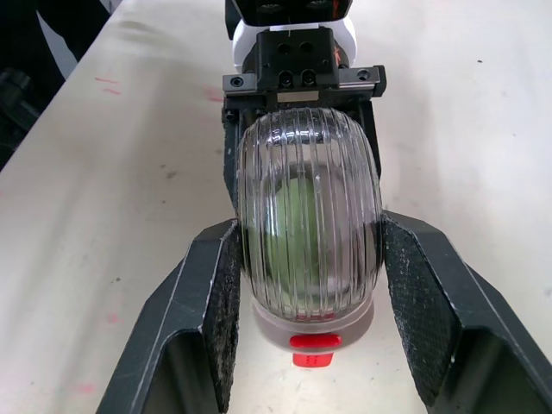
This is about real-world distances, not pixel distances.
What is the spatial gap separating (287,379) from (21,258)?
6.77 inches

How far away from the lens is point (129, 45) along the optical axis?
0.960ft

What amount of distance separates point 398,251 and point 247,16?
0.12 meters

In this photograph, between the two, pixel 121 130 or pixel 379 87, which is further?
pixel 121 130

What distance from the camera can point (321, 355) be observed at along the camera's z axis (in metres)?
0.10

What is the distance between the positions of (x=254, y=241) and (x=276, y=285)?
0.01 meters

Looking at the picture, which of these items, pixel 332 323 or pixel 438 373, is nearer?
pixel 438 373

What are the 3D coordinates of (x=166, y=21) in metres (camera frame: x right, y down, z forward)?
(-0.101, -0.169, 0.305)

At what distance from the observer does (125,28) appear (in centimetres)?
30.2

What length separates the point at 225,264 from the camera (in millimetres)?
76

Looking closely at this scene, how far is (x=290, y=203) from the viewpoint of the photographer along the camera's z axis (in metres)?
0.09

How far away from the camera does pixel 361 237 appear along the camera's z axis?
8.9cm

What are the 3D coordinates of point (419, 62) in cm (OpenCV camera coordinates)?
(11.4, -11.7, 26.9)

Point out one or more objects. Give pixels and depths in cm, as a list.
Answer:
- red catch (310, 341): 9.3 cm

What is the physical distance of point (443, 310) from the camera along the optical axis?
0.06 metres

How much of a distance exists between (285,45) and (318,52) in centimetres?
1.4

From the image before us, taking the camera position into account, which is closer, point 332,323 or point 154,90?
point 332,323

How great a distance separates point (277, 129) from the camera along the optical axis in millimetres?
100
